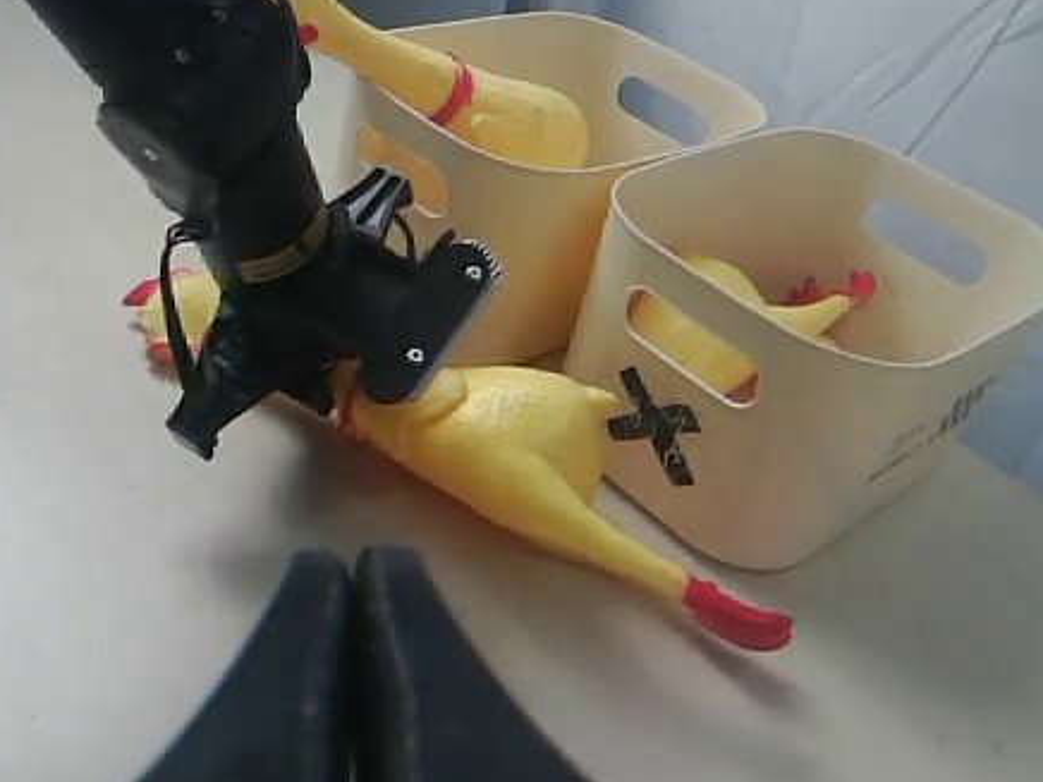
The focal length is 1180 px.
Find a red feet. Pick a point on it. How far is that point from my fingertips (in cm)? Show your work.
Where the fingertips would meet: at (368, 650), depth ≈ 12.0 cm
Red feet: at (752, 627), depth ≈ 50.3 cm
Forward = object depth - fingertip depth = 50.3 - 12.0 = 38.3 cm
Right of the fingertips ≈ 16.8 cm
Down from the fingertips ≈ 9.7 cm
Straight-line distance = √(forward² + right² + down²) = √(38.3² + 16.8² + 9.7²) = 42.9 cm
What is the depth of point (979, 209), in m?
0.67
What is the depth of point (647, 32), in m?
1.04
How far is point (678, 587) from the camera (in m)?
0.50
